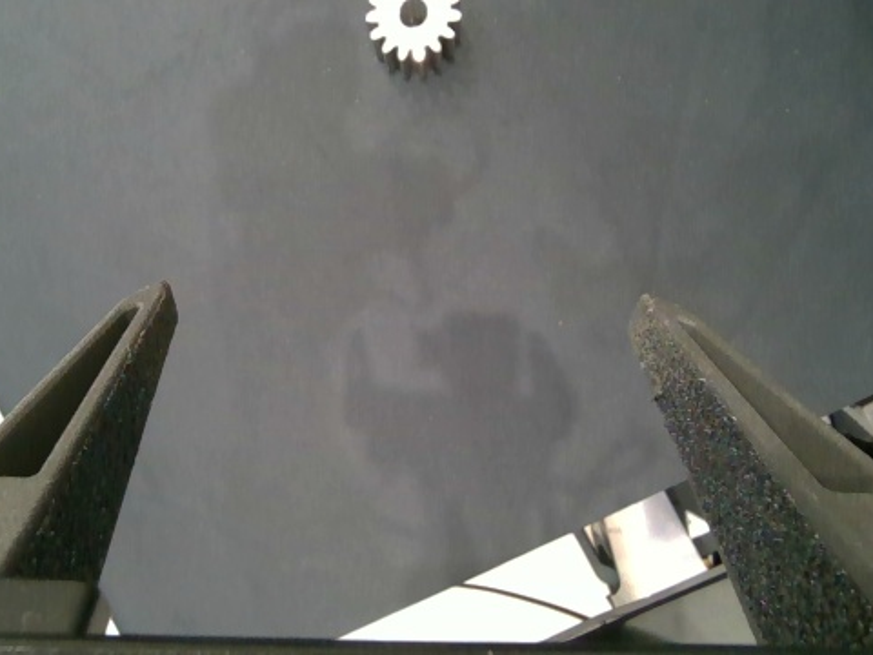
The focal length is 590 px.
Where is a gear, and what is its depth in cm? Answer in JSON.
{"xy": [413, 26], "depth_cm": 33.2}
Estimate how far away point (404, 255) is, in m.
0.358
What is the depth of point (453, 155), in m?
0.349
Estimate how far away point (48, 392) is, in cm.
9.1
